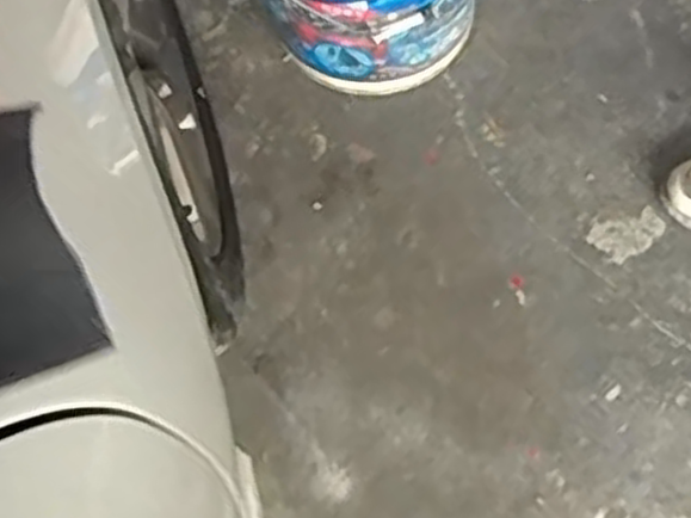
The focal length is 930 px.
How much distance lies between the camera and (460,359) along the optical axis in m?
1.044

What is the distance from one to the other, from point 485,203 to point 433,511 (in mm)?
348

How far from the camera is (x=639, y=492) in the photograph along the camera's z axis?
98.1cm

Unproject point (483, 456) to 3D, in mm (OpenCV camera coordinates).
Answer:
(151, 206, 1008)

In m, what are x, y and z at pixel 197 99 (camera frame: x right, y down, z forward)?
(-0.173, -0.193, 1.120)

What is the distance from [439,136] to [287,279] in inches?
9.91

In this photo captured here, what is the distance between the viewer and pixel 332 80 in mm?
1146

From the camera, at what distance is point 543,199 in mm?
1091

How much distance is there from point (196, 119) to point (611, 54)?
1.712ft

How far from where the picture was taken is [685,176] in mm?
1029

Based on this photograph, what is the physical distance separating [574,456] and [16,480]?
78.6 cm

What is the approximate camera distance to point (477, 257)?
3.541 ft

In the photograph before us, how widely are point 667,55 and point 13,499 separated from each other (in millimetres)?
1038

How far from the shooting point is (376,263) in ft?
3.569

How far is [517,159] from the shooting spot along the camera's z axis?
110.7 cm

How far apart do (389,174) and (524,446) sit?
0.349 meters

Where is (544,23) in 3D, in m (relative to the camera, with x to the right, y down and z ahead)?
(0.259, -0.304, 1.153)

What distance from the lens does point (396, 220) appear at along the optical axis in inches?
43.36
